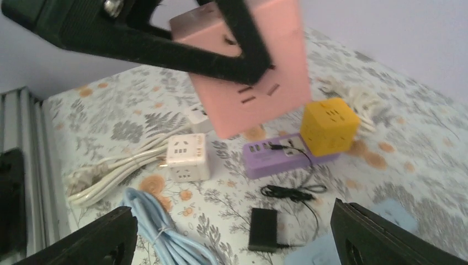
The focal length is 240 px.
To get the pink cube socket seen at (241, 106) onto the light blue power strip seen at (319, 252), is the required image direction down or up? Down.
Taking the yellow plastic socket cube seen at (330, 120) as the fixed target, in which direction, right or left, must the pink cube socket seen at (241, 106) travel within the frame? Right.
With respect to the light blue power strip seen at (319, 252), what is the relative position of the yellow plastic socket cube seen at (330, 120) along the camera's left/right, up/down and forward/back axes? 1.3 in to the right, 6.2 in up and 2.0 in forward.
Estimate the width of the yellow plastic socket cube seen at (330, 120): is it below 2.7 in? No.
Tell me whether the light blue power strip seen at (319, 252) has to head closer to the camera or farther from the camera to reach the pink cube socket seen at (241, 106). Closer.
